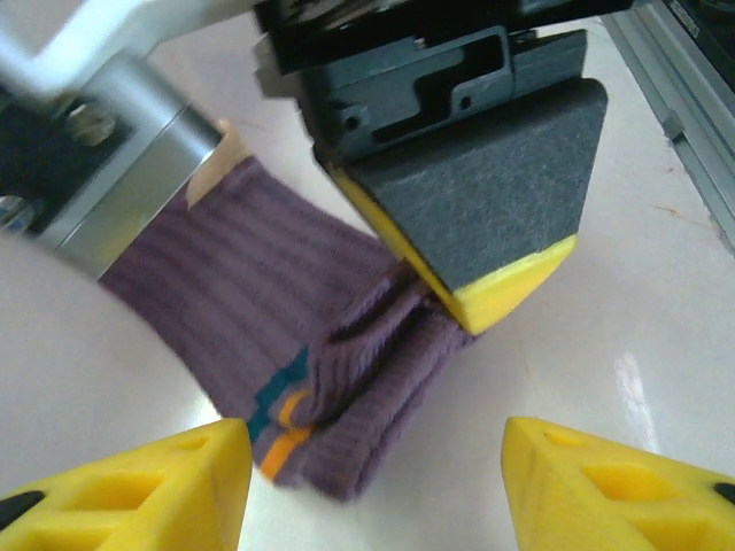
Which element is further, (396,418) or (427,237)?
(396,418)

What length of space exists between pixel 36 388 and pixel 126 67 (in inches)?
6.81

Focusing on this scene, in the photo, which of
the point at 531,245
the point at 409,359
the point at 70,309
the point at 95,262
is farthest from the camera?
the point at 70,309

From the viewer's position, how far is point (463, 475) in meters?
0.14

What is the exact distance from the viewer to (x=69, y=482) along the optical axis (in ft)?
0.22

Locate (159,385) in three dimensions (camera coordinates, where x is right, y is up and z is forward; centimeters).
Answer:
(-8.4, -4.4, 18.1)

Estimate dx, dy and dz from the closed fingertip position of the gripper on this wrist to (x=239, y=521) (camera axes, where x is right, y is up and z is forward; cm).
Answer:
(-2.7, -1.4, -0.5)

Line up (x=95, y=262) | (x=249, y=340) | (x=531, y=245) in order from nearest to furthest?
(x=95, y=262), (x=531, y=245), (x=249, y=340)

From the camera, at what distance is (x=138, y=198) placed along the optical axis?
3.22 inches

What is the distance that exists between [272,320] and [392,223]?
0.344ft

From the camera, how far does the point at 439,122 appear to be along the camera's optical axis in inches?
3.66

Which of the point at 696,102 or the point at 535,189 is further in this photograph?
the point at 696,102

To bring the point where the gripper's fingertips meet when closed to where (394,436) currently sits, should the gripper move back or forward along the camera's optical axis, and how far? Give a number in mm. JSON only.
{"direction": "forward", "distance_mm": 32}

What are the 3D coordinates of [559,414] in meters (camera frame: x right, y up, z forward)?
(0.064, -0.047, 0.151)

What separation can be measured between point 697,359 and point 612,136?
12.7 centimetres

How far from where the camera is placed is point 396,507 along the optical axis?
14.1 centimetres

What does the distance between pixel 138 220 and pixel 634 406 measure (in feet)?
0.51

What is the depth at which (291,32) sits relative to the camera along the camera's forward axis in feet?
0.32

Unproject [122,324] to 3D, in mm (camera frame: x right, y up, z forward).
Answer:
(-111, -22, 203)

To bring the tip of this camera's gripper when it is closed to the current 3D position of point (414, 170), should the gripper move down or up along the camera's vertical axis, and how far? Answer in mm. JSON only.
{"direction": "up", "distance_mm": 55}

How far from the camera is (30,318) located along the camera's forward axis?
0.21m

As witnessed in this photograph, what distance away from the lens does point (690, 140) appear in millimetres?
219

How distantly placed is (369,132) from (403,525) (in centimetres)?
11.6

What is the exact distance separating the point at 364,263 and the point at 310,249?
2.9cm

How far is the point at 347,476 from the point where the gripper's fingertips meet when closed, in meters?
0.03

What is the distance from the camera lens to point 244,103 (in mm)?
302

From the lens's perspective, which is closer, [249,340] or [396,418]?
[396,418]
